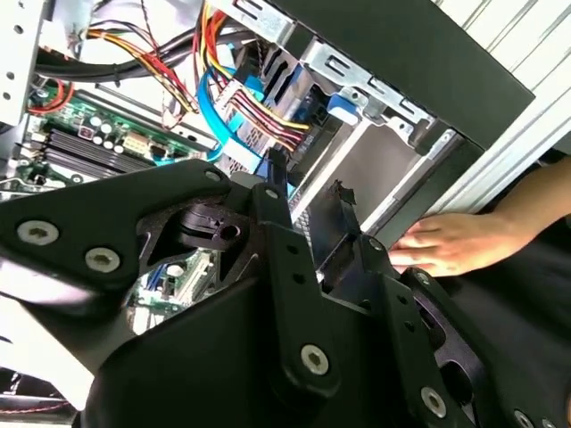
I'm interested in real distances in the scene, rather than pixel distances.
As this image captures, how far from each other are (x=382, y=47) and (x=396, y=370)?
13.7cm

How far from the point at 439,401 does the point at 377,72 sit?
5.50 inches

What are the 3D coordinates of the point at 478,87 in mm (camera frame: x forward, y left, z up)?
(176, -98, 63)

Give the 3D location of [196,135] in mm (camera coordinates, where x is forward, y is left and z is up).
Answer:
(342, 85, 74)

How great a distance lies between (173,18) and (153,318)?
14.70 inches

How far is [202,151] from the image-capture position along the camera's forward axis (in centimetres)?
34.5

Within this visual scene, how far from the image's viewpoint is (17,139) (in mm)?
312

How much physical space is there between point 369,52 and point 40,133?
0.274m

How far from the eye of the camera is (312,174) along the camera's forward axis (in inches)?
8.61

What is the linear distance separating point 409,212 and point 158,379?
19.4 cm

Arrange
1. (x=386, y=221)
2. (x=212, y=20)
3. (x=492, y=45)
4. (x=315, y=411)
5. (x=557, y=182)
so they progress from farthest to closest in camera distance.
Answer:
(x=557, y=182)
(x=492, y=45)
(x=386, y=221)
(x=212, y=20)
(x=315, y=411)

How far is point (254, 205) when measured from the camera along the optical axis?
0.105 m

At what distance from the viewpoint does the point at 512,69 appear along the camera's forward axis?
1.198 ft

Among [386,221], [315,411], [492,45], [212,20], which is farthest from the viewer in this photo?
[492,45]

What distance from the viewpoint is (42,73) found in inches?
8.12

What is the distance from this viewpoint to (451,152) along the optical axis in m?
0.199

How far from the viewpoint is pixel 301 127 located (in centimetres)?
18.9

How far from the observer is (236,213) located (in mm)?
104

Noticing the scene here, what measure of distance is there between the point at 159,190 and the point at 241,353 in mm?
46

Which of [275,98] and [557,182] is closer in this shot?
[275,98]

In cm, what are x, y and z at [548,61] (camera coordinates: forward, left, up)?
(36.5, -27.6, 15.8)

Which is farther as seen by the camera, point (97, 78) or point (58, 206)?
point (97, 78)

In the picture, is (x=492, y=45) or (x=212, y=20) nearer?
(x=212, y=20)
